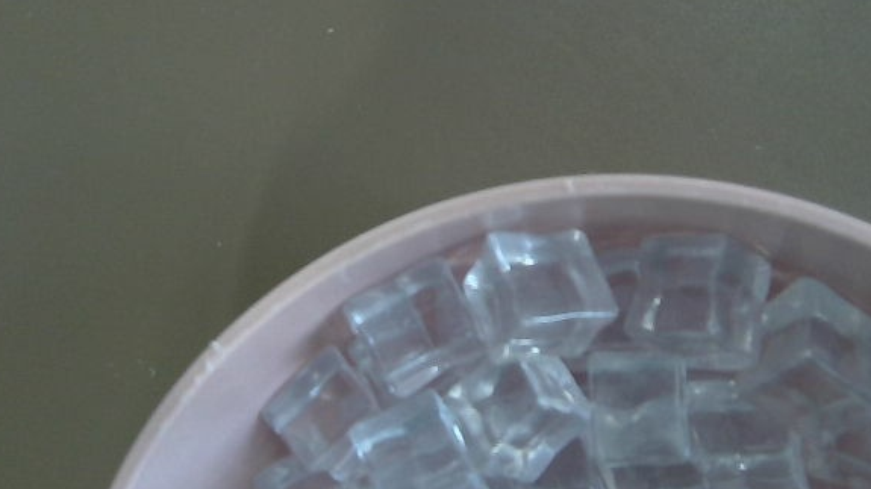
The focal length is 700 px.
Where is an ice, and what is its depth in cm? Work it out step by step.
Pixel: (536, 292)
Endpoints: (465, 295), (609, 292)
Size in the image = sqrt((609 - 465)^2 + (295 - 292)^2) = 144 px
Actual size ≈ 3.0 cm
Distance from the camera = focal length * actual size / size in the image = 700 * 3.0 / 144 = 14.6 cm
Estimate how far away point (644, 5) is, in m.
0.21
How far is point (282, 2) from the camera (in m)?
0.23
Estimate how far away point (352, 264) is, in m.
0.13
